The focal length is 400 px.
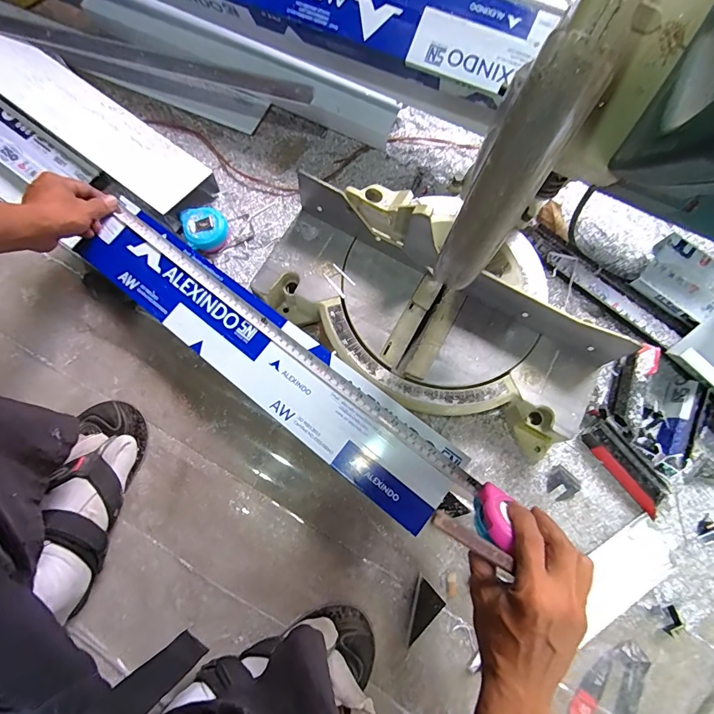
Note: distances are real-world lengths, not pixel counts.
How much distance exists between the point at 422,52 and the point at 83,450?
664 mm

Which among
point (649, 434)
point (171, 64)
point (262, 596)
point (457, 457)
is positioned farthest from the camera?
point (171, 64)

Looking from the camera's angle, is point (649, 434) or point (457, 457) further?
point (649, 434)

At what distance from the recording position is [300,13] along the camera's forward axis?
1.751ft

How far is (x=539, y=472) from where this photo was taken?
1.821 feet

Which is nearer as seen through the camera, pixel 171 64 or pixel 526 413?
pixel 526 413

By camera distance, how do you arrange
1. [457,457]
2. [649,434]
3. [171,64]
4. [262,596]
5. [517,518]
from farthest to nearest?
1. [171,64]
2. [649,434]
3. [262,596]
4. [457,457]
5. [517,518]

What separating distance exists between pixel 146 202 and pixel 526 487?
66.1cm

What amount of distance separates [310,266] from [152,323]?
0.836ft

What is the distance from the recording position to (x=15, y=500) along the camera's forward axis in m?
0.38

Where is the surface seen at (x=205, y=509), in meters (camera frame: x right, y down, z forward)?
(-0.198, 0.199, 0.527)

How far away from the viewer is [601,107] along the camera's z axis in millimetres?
245

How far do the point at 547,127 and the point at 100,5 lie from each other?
2.823 ft

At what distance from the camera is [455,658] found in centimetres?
49.8

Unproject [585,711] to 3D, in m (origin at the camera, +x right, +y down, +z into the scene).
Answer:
(0.272, 0.422, 0.481)

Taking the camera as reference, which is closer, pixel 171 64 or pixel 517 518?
pixel 517 518

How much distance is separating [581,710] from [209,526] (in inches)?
19.81

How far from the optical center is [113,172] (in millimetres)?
591

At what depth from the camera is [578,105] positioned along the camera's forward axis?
0.18m

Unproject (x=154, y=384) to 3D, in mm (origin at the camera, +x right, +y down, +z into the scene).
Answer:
(-284, 39, 567)

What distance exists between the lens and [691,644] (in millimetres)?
503

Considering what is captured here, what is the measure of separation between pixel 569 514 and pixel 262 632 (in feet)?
1.38

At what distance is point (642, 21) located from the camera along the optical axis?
0.23m
